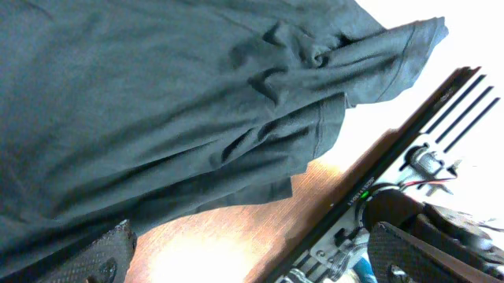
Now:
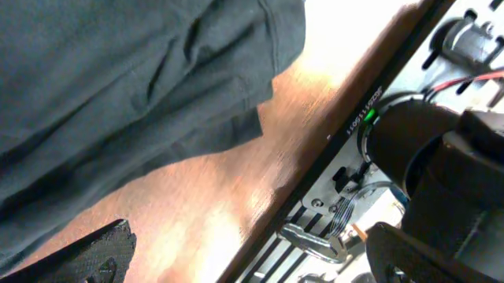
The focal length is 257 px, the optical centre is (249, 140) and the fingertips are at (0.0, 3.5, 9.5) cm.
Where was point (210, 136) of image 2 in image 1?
[254, 192]
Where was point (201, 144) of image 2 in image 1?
[247, 196]
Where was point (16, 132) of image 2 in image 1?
[115, 165]
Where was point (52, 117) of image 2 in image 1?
[149, 159]
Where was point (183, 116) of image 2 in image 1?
[251, 175]
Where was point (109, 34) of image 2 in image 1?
[214, 114]
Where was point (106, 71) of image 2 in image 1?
[205, 136]
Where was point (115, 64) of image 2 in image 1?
[213, 133]
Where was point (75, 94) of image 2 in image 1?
[174, 146]
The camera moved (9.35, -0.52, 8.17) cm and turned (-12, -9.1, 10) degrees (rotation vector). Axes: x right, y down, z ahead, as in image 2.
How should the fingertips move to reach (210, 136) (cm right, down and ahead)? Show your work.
Match in image 1: (254, 192)
Lens distortion: small
With the camera's turn undone = (254, 192) rotated by (12, 9.1, -10) degrees = (299, 133)
Shift in x = 299 - 210 = 89 px
Pixels from centre = 299 - 249 = 50 px
Depth = (focal length * move right - pixels from centre * move ahead) / shift = (257 * 9.35 - 50 * 8.17) / 89 = (2402.95 - 408.5) / 89 = 1994.45 / 89 = 22.4 cm
Right of the camera = (x - centre x) * depth / focal length = (210 - 249) * 22.4 / 257 = -3.4 cm
Down from the camera = (y - centre y) * depth / focal length = (136 - 140) * 22.4 / 257 = -0.3 cm
From the fingertips = (right, down, depth) - fingertips = (-3.4, -0.3, 22.4) - (0.0, 3.5, 9.5) = (-3.4, -3.8, 12.9) cm
If I closed now, would that point be between the fingertips? no
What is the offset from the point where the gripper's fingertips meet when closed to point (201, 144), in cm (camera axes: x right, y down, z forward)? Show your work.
Match in image 1: (247, 196)
Lens distortion: small
With the camera's turn undone = (247, 196) rotated by (12, 9.1, -10) degrees = (293, 138)
Shift in x = 293 - 201 = 92 px
Pixels from centre = 293 - 249 = 44 px
Depth = (focal length * move right - pixels from centre * move ahead) / shift = (257 * 9.35 - 44 * 8.17) / 92 = (2402.95 - 359.48) / 92 = 2043.47 / 92 = 22.2 cm
Right of the camera = (x - centre x) * depth / focal length = (201 - 249) * 22.2 / 257 = -4.1 cm
Down from the camera = (y - centre y) * depth / focal length = (144 - 140) * 22.2 / 257 = 0.3 cm
From the fingertips = (right, down, depth) - fingertips = (-4.1, 0.3, 22.2) - (0.0, 3.5, 9.5) = (-4.1, -3.2, 12.7) cm
If I closed now, would that point be between the fingertips? no
